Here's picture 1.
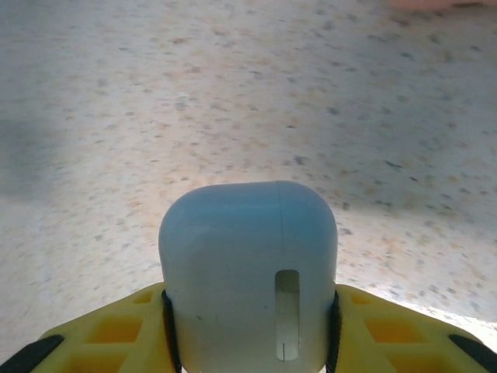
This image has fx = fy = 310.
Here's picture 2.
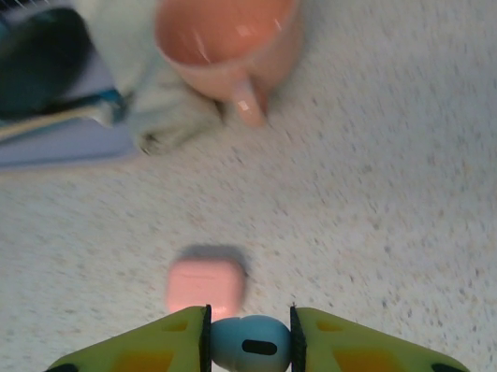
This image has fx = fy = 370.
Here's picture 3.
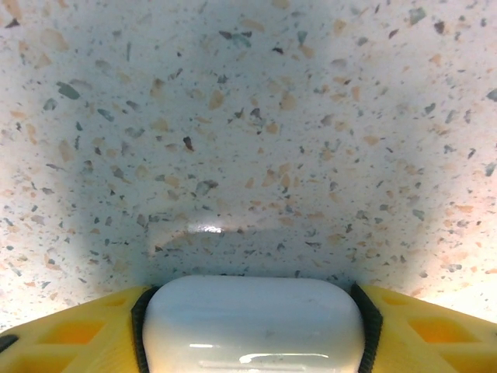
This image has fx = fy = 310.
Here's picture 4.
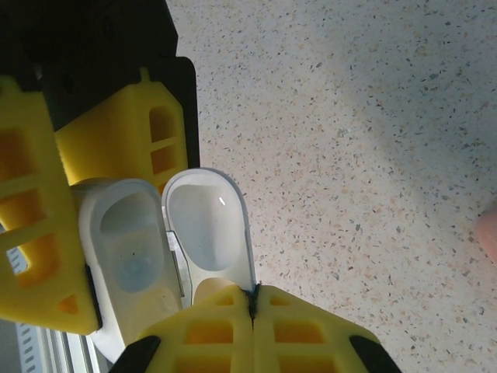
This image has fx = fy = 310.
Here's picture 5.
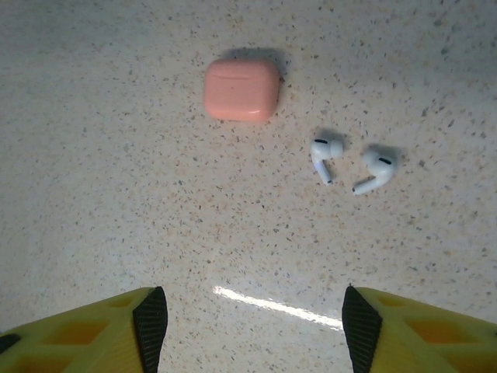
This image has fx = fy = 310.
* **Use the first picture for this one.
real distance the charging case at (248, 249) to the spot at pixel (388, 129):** 8.9 cm
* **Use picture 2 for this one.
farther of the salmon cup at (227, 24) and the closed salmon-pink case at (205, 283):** the salmon cup
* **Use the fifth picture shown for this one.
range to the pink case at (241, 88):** 21.6 cm
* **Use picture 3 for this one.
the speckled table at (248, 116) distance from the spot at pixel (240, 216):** 2.6 cm
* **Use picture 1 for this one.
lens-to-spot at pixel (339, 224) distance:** 13.8 cm
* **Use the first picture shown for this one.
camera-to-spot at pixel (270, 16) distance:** 13.7 cm
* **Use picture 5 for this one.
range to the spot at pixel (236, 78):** 21.7 cm
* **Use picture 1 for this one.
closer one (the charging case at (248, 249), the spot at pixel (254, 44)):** the charging case at (248, 249)
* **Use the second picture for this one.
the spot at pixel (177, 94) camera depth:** 30.5 cm
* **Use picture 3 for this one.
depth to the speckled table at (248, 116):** 7.1 cm
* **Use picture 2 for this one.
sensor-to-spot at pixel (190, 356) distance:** 6.5 cm
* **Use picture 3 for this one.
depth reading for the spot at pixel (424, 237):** 8.3 cm
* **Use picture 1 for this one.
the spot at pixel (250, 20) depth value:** 14.2 cm
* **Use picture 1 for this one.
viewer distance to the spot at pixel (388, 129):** 12.3 cm
